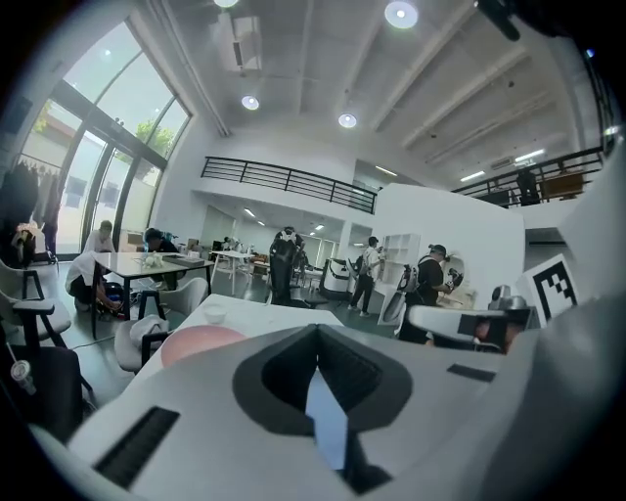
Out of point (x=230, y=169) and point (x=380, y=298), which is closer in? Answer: point (x=380, y=298)
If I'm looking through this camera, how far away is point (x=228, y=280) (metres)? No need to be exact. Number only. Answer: 3.4
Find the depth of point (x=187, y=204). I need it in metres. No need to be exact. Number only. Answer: 3.9
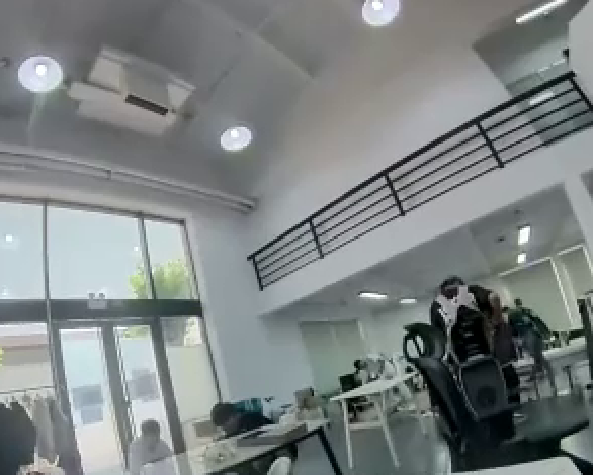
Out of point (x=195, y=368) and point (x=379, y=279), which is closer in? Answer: point (x=195, y=368)
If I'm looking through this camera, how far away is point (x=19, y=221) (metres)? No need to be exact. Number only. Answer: 3.5
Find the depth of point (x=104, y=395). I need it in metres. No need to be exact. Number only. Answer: 3.2
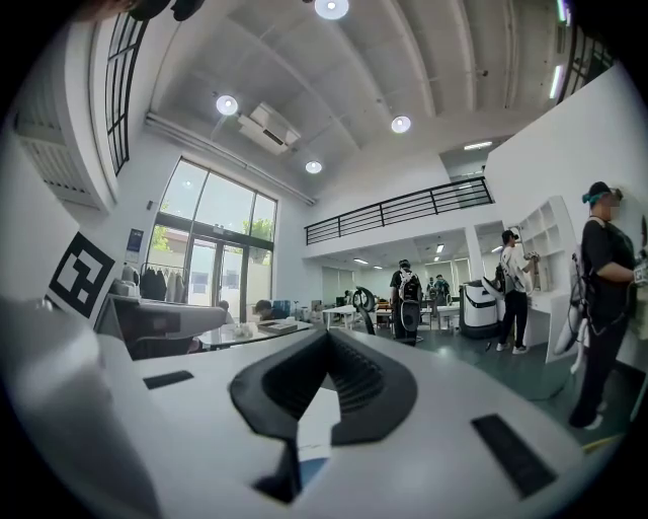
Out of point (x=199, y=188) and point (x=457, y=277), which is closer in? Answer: point (x=199, y=188)
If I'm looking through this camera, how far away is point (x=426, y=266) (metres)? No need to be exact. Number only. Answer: 6.5
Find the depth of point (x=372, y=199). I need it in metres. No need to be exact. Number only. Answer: 4.7
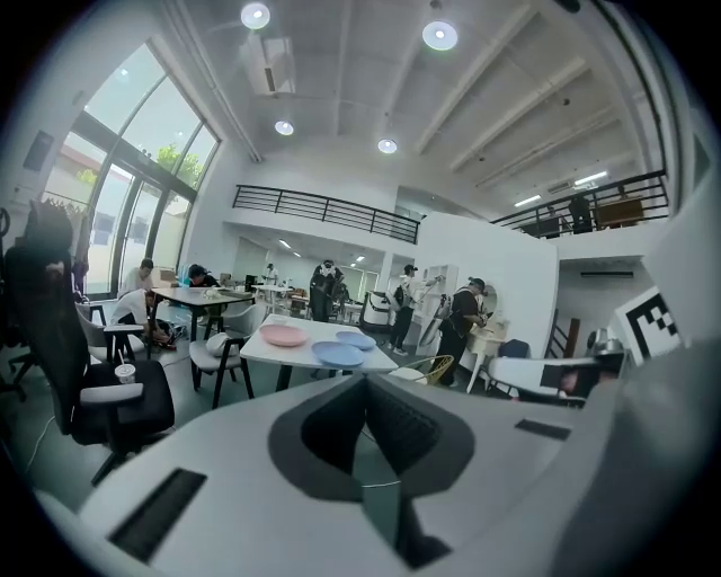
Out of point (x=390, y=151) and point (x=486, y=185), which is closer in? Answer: point (x=390, y=151)
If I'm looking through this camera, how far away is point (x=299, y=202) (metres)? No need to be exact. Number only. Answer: 4.7
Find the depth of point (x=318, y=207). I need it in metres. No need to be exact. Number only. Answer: 4.8
